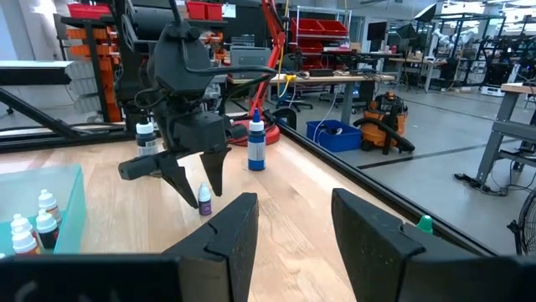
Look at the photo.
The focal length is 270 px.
Compared with the small bottle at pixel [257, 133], the white cap at pixel [47, 225] is, in distance from the camera, closer.
In image terms, the vertical direction the small bottle must move to reach the round cap at pixel [47, 200] is down.
With the small bottle as the reference, the round cap at pixel [47, 200] lies to the left in the picture.
Toward the white cap at pixel [47, 225], the small bottle must move in the image in this vertical direction: down.
Which way the small bottle moves to reach the white cap at pixel [47, 225], left or right in the image: left.
